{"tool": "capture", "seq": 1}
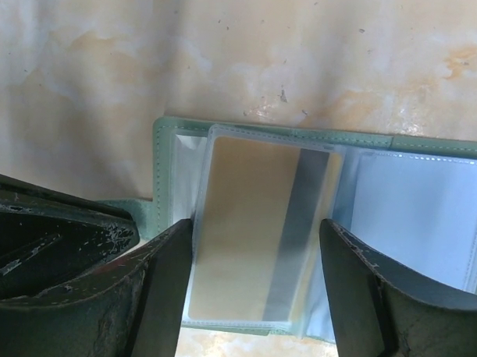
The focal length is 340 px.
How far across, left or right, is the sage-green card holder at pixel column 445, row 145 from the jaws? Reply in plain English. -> The left/right displacement of the sage-green card holder at pixel column 445, row 145 relative to the tool tip is 8.0 cm right.
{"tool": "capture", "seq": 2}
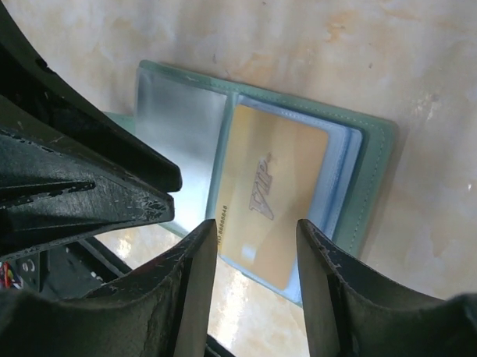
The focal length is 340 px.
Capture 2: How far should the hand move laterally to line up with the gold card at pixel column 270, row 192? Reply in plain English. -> The arm's lateral step to align the jaws with the gold card at pixel column 270, row 192 is 0.6 cm right.
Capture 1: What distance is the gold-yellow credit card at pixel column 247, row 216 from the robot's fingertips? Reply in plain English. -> The distance from the fingertips to the gold-yellow credit card at pixel column 247, row 216 is 0.6 cm.
